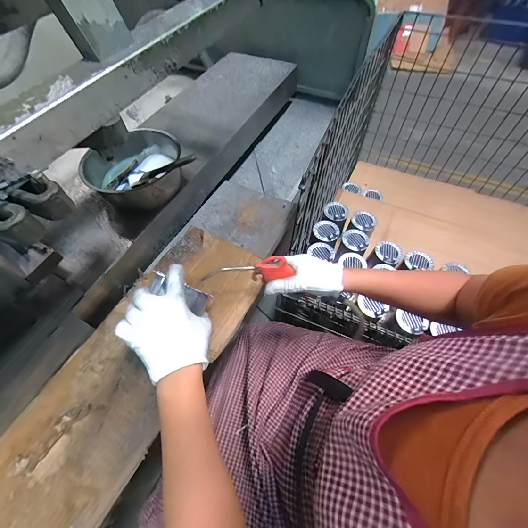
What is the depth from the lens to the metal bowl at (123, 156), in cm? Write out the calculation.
Opposite edges: (78, 169), (181, 169)
True size across the view ~ 21.3 cm
Size in pixels = 181 - 78 = 103 px
Focal length ~ 280 px
Depth = focal length * true size / size in pixels = 280 * 21.3 / 103 = 57.9 cm
